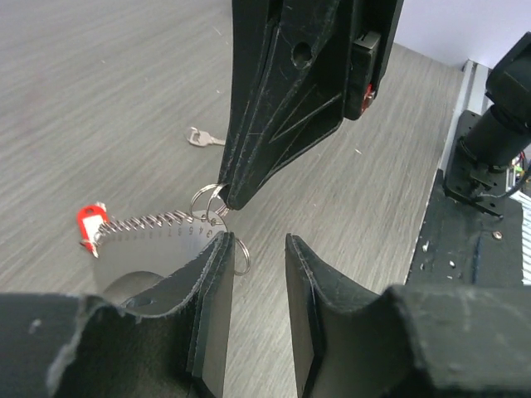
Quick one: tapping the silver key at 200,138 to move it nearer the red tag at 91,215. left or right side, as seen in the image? right
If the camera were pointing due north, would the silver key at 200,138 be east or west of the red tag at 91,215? east
